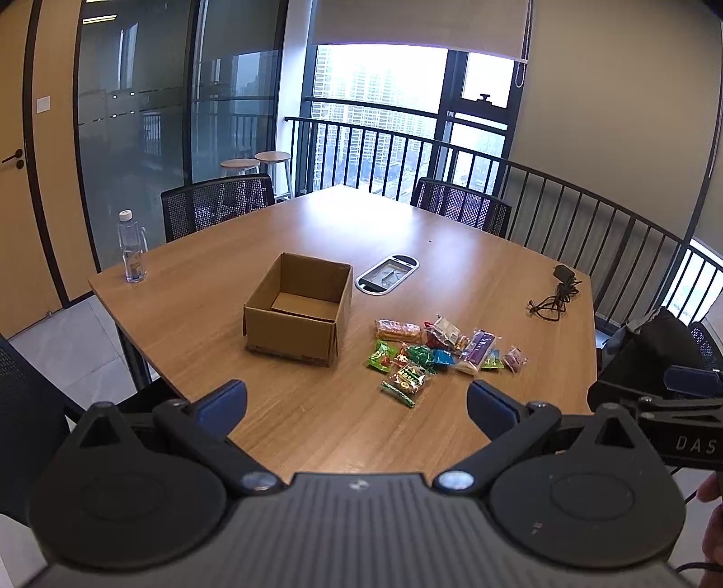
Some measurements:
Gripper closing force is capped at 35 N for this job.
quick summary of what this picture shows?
A meeting room with a large wooden table holding a cardboard box, a pile of packaged snacks, a bottle and a black cable, with black gripper parts in the foreground.
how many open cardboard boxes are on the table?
There is one open cardboard box on the table.
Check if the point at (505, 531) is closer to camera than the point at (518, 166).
yes
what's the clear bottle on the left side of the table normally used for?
holding drinking water
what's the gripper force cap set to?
35 N
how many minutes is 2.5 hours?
150 minutes
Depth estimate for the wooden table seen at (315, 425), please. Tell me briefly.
It's 0.48 m away.
